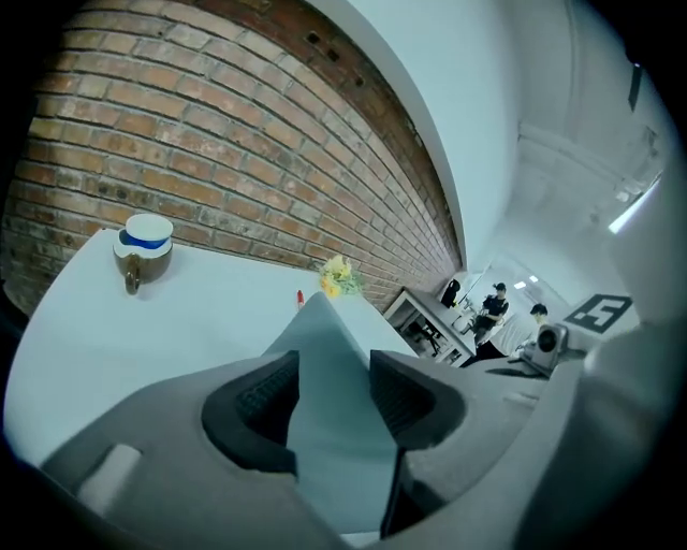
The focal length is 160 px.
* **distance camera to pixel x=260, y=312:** 29 cm.
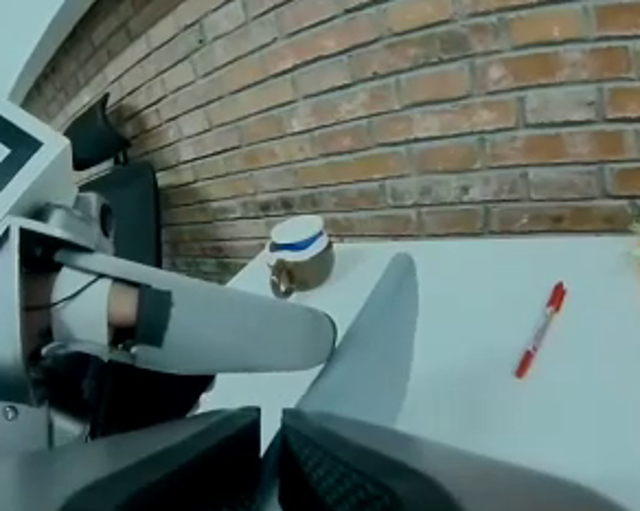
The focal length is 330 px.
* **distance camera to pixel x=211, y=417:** 10 cm.
